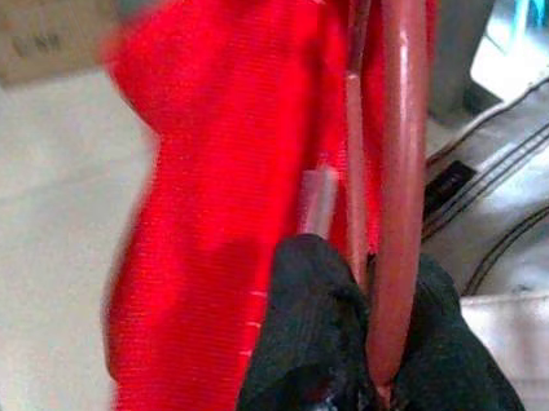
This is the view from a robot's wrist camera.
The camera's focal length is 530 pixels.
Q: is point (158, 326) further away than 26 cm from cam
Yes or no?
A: No
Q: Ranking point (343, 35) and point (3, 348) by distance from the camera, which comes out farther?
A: Probably point (3, 348).
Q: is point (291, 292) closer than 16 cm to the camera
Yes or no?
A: Yes
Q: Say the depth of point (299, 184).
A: Around 13.0 cm.
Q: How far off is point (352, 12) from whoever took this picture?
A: Maybe 12.9 cm.
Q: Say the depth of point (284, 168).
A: Approximately 12.8 cm.
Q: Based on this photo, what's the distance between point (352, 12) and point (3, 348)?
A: Just about 94.2 cm.
